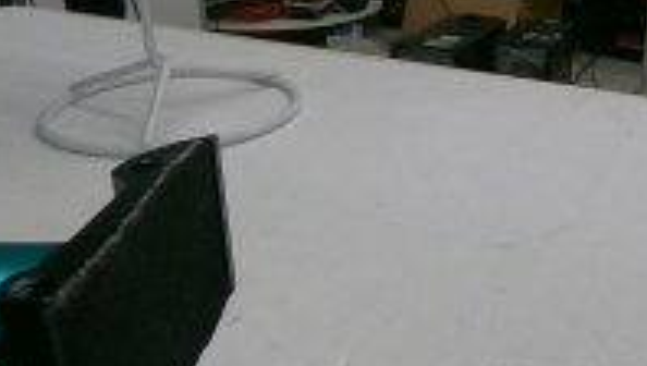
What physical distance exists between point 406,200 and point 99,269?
23.0 centimetres

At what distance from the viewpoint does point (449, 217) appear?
0.279m

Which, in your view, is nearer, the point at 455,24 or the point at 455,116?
the point at 455,116

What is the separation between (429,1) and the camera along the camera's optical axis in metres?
2.741

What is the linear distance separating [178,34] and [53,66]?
0.347ft

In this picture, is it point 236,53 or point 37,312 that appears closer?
point 37,312

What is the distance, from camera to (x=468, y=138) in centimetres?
35.0

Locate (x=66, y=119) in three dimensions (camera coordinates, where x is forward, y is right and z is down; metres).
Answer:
(0.405, -0.134, -0.035)

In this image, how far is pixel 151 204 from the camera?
0.080 m

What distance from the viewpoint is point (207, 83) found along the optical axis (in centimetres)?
46.0

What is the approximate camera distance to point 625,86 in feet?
7.791

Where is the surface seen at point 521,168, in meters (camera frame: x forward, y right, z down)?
(0.317, 0.091, -0.007)

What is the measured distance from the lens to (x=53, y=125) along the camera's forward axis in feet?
1.304

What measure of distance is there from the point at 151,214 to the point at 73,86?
0.378 meters

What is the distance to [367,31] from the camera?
117.65 inches

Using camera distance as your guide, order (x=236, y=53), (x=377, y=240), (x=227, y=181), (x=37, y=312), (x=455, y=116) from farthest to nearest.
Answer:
(x=236, y=53), (x=455, y=116), (x=227, y=181), (x=377, y=240), (x=37, y=312)

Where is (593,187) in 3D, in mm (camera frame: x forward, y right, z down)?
(294, 116, 2)

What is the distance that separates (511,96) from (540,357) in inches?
9.26

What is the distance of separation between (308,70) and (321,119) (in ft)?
0.318

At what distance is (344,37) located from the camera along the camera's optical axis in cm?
263.1

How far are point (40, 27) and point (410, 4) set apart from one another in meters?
2.332

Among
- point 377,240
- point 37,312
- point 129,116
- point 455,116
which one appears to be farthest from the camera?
point 129,116

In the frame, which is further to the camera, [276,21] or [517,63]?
[276,21]
